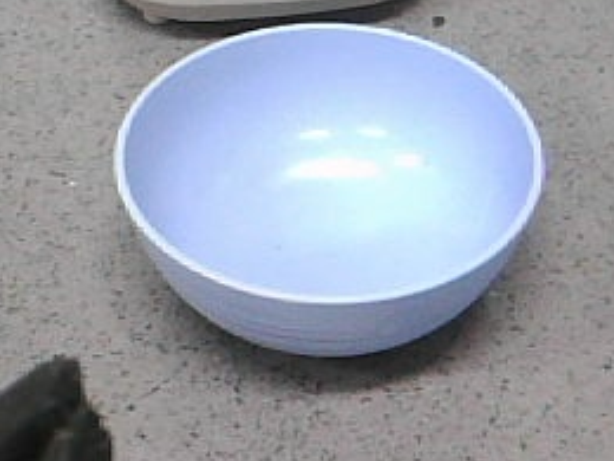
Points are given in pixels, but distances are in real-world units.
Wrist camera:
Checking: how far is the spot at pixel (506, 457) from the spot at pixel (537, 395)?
approx 26 mm
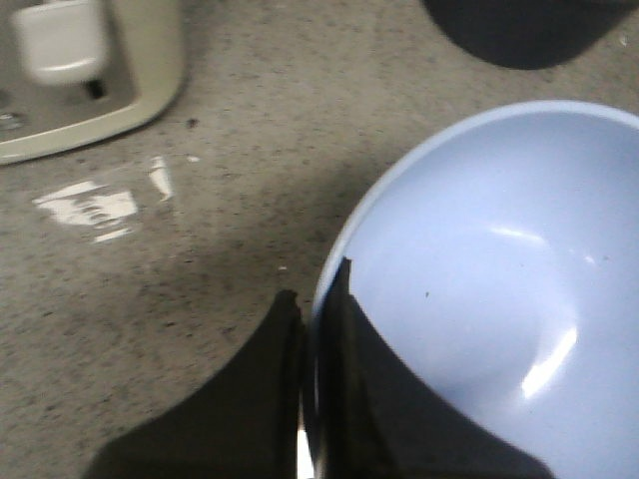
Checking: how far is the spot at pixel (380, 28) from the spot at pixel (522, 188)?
approx 230 mm
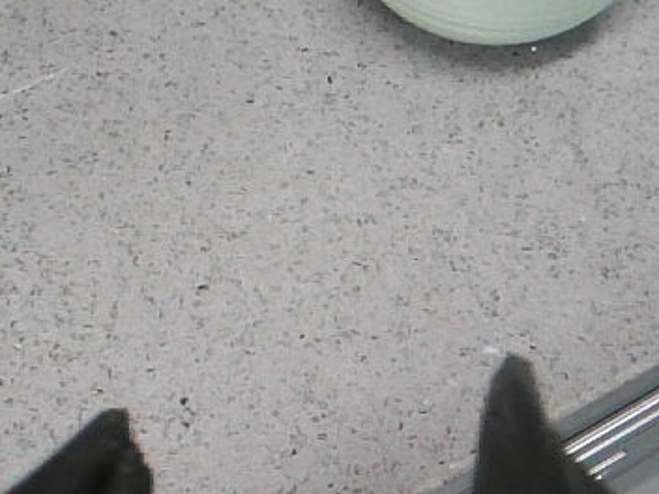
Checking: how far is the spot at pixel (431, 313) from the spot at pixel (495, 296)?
approx 24 mm
